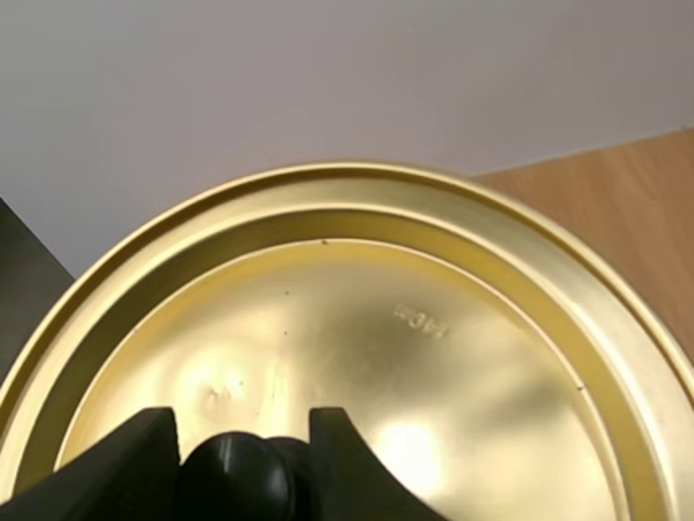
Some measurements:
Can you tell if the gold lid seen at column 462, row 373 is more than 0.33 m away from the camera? no
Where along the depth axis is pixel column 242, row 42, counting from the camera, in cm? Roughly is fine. 47 cm
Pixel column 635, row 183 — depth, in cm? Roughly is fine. 47 cm
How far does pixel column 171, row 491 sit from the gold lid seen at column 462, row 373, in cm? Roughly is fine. 7 cm
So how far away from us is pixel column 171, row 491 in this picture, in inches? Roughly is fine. 4 in
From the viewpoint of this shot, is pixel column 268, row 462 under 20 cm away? yes
